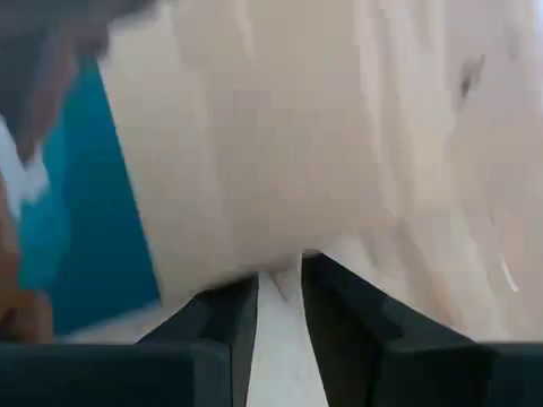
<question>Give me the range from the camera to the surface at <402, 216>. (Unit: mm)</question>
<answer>129 millimetres.</answer>
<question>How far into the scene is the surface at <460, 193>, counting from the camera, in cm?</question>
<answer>14 centimetres.</answer>
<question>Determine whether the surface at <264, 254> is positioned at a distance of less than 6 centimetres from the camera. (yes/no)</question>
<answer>No.</answer>
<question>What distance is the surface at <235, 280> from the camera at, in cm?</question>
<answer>8 centimetres.</answer>
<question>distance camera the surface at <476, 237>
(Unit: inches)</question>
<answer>6 inches.</answer>
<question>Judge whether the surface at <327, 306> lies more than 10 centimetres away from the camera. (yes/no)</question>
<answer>No.</answer>
